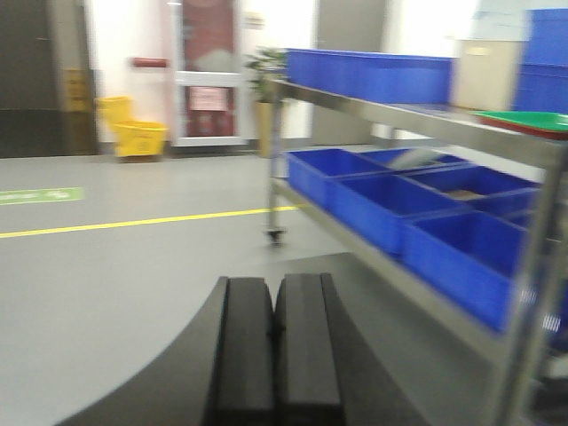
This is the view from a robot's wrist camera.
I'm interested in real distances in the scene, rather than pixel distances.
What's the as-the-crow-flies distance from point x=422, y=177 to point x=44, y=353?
1.56 m
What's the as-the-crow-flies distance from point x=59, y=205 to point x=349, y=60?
2.06 m
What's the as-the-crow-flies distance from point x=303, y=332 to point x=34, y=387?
1.55 m
